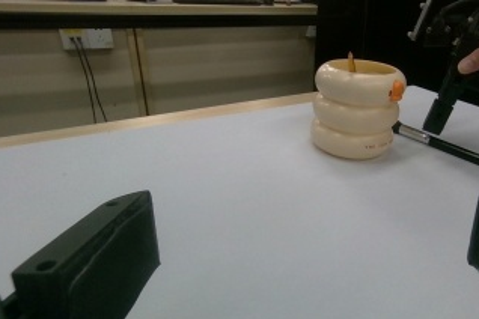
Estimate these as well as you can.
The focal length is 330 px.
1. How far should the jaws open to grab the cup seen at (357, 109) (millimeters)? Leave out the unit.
94
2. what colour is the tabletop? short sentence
The tabletop is white.
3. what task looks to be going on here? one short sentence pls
It looks like a gripper setup is working at a white table, perhaps to handle the ringed container or the dark stick beside it.
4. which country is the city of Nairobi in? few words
Kenya, in East Africa
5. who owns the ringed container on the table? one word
Unknown
